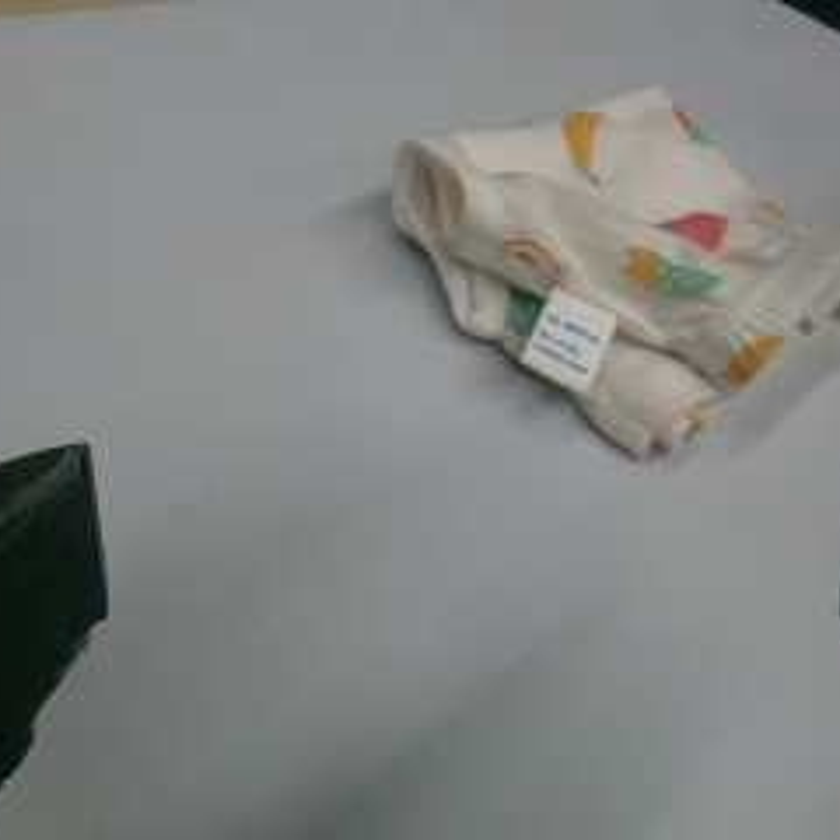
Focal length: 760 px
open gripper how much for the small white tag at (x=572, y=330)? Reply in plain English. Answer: The small white tag at (x=572, y=330) has a width of 1.9 cm.
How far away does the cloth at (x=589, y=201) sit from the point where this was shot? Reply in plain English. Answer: Seen from the camera, the cloth at (x=589, y=201) lies at a depth of 23.1 cm.
